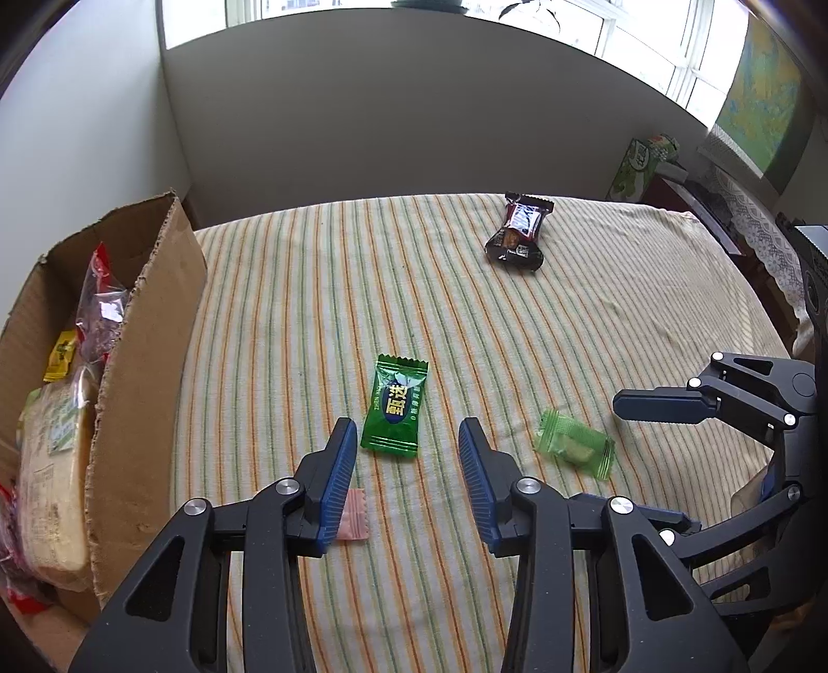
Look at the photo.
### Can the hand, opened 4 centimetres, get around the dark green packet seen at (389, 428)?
yes

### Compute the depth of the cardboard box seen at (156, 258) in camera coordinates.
10.9 centimetres

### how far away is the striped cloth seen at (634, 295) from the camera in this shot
20.4 centimetres

